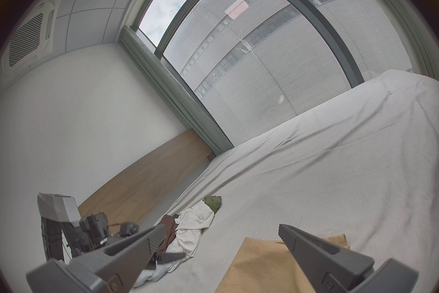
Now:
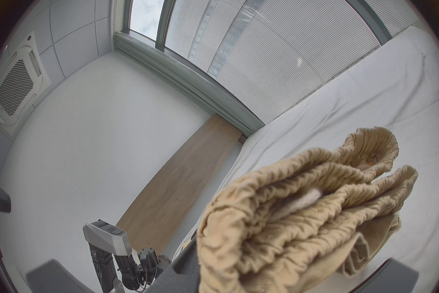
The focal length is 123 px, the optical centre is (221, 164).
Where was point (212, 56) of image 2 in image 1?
[203, 77]
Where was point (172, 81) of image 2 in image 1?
[159, 88]
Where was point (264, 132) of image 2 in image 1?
[231, 153]
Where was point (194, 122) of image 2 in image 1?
[169, 131]
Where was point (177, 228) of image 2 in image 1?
hidden
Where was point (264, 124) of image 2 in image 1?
[233, 147]
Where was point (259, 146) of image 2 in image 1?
[223, 164]
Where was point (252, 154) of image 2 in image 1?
[215, 170]
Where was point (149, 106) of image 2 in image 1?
[131, 106]
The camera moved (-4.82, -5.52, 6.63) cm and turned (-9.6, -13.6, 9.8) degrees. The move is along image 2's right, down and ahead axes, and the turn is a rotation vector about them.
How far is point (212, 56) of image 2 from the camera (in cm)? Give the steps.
Same point in image 1: (203, 77)
Lens distortion: too large to triangulate
Estimated depth ≈ 98.1 cm
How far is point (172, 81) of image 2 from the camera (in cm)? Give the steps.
Same point in image 1: (159, 88)
Lens distortion: too large to triangulate
Estimated depth ≈ 119.1 cm
